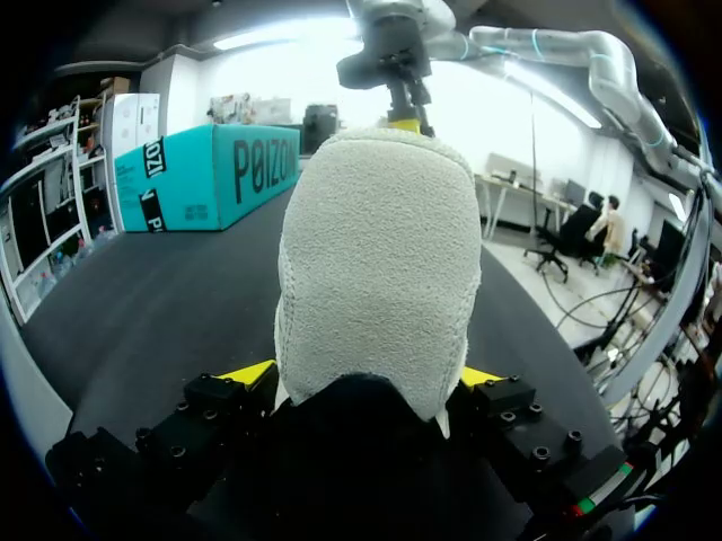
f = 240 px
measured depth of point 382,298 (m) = 0.065
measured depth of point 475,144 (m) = 2.606
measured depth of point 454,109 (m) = 2.385
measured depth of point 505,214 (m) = 3.096
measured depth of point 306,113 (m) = 2.152
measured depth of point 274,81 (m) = 2.144
